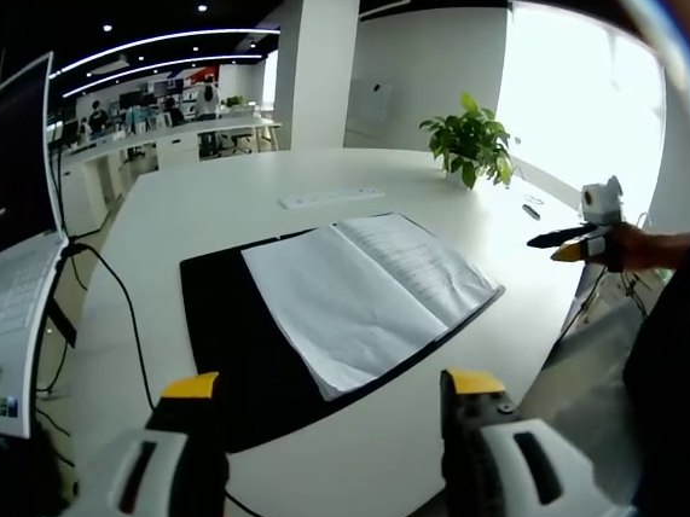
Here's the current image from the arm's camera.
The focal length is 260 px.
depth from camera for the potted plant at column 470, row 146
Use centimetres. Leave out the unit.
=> 78.2
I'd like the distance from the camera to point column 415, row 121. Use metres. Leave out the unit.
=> 2.673
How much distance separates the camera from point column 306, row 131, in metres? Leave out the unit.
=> 2.697
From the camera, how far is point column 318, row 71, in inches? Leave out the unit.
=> 90.0
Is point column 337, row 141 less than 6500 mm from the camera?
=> yes
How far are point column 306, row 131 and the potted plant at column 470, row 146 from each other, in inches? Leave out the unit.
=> 93.7
